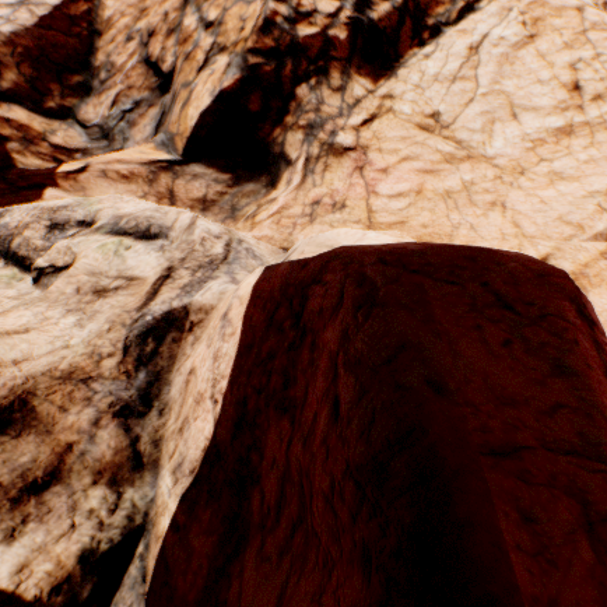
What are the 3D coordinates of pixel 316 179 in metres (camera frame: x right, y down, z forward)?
(0.46, -3.52, 13.18)

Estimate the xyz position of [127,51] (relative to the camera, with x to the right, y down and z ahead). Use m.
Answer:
(-6.73, -9.85, 19.36)

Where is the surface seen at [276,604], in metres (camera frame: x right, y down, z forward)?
(-0.10, 1.22, 1.75)

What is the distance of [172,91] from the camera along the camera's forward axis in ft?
55.8

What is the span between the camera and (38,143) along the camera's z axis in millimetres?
17528

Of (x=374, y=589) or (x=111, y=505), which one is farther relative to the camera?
(x=111, y=505)

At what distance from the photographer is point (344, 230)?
4.42 m

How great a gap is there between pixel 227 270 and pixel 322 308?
2997mm

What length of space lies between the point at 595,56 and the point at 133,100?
1642cm

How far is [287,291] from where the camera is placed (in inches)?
115

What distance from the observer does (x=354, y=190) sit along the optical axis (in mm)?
12616

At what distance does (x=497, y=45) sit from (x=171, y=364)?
16.5m

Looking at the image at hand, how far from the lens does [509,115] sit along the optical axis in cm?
1387

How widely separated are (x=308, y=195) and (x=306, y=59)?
16.4ft

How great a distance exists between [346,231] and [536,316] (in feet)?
8.48

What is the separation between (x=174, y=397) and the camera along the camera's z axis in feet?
13.9

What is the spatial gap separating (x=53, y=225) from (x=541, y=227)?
394 inches

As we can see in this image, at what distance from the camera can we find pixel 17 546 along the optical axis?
3.46 metres

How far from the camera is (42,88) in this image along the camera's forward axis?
18.8 metres

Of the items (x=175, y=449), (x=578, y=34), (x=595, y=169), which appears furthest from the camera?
(x=578, y=34)

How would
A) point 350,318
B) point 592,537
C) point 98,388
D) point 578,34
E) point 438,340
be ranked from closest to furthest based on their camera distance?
point 592,537
point 438,340
point 350,318
point 98,388
point 578,34

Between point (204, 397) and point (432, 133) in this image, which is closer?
point (204, 397)
